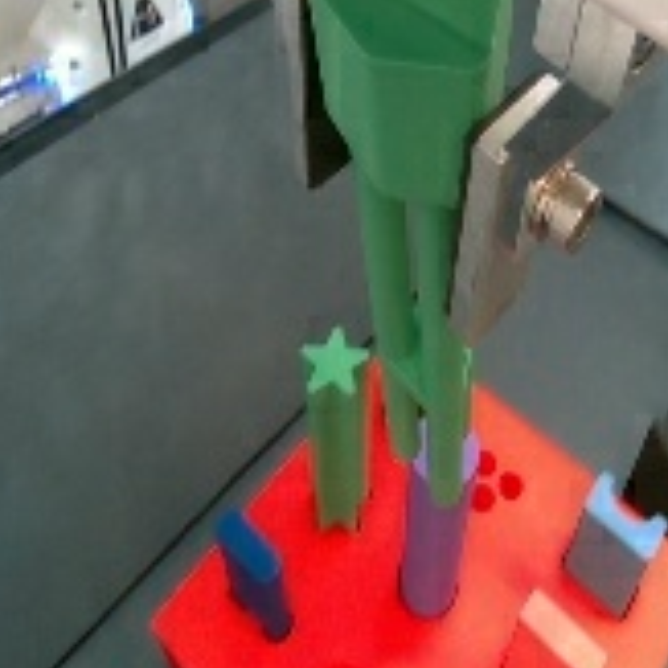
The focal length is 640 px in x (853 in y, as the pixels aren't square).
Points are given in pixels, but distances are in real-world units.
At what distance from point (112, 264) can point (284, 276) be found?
0.125 metres

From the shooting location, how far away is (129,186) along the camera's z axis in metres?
0.434

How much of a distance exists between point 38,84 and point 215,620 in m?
0.474

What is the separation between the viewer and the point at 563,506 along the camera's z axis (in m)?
0.393

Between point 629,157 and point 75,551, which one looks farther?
point 629,157

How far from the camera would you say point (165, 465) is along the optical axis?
439 millimetres

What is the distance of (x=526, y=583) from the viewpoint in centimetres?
36.7

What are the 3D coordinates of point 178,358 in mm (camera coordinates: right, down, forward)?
(-107, 13, 446)

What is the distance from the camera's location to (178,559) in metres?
0.438

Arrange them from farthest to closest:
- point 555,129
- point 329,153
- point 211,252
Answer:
point 211,252, point 329,153, point 555,129

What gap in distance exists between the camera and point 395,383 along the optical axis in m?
0.198

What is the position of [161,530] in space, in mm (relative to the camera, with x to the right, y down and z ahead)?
(-116, 100, 435)

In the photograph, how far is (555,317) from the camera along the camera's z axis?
54.5 cm

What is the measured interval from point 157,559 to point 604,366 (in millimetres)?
362

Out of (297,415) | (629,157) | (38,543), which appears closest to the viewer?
(38,543)

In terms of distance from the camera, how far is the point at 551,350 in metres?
0.525

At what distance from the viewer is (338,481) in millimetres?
365

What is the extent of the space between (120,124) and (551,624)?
34.9cm

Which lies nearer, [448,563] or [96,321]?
[448,563]

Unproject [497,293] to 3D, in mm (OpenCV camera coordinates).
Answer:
(34, -6, 131)

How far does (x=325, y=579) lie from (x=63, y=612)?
168mm

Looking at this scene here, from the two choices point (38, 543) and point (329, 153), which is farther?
point (38, 543)
